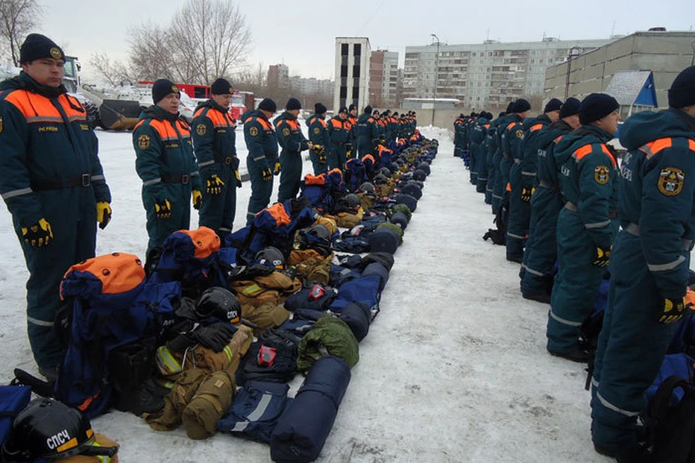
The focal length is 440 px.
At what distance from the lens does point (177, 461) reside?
2.38 meters

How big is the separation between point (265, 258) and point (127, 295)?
1881 millimetres

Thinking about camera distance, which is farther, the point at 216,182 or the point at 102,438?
the point at 216,182

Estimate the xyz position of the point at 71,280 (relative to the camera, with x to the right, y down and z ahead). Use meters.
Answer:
(-1.64, 0.29, 2.63)

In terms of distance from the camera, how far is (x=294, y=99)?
26.6 ft

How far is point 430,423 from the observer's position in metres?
2.76

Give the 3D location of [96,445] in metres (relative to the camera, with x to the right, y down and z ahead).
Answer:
(-1.19, 1.01, 2.09)

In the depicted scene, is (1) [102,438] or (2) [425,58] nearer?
(1) [102,438]

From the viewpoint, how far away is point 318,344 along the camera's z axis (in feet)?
10.5

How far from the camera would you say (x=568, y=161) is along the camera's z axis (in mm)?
3539

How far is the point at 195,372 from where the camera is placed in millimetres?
2797

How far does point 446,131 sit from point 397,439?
113 ft

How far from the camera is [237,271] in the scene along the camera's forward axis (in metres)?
4.18

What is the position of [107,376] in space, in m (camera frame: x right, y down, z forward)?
(-1.50, 0.91, 2.75)

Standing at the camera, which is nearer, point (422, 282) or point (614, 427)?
point (614, 427)

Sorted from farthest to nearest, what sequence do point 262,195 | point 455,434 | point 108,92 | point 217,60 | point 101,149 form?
point 217,60 → point 108,92 → point 101,149 → point 262,195 → point 455,434

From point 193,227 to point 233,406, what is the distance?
4613 millimetres

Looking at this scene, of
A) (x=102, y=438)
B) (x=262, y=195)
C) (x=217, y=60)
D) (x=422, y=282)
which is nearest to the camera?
(x=102, y=438)

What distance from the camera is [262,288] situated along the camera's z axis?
4.15m

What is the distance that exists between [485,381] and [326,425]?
1386 mm

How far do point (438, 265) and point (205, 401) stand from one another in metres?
3.85

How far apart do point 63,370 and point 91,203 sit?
4.05ft

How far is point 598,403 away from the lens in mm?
2537
